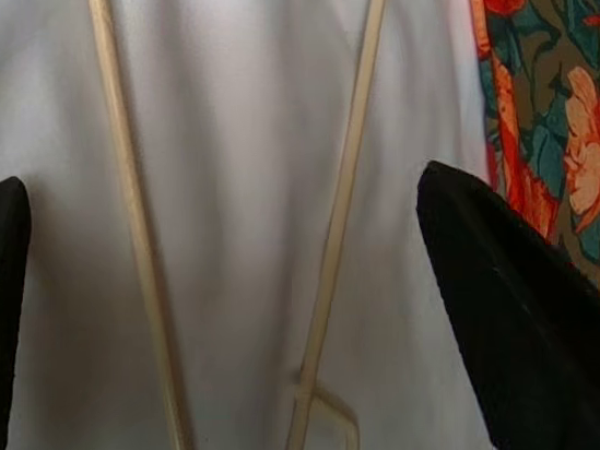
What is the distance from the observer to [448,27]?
25.6cm

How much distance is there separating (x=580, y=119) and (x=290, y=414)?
22.4 cm

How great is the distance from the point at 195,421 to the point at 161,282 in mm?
33

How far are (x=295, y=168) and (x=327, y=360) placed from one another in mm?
53

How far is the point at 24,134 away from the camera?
0.12 metres

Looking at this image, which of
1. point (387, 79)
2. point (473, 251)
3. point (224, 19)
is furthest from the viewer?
point (387, 79)

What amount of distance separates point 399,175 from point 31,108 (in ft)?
0.43

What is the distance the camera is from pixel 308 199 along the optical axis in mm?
188

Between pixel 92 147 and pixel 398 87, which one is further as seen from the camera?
pixel 398 87

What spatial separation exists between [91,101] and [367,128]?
0.330ft

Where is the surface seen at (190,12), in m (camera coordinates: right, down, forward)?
(-0.025, -0.047, 0.155)

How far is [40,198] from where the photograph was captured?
4.78 inches

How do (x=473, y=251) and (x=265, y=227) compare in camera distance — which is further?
(x=265, y=227)

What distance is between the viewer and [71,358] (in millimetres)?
130

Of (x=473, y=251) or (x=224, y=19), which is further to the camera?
(x=224, y=19)

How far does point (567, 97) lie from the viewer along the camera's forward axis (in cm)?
33.2

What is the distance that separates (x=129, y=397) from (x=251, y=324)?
3.9 cm

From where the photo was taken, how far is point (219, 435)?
0.16 metres

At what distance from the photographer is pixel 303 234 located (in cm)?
18.6

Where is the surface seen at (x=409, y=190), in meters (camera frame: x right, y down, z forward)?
(0.032, -0.011, 0.231)

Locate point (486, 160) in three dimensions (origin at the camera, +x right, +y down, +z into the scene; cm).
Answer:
(6.6, -2.4, 27.5)

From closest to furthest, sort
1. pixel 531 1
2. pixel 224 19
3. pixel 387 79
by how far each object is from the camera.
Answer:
pixel 224 19 < pixel 387 79 < pixel 531 1

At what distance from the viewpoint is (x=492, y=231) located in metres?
0.12
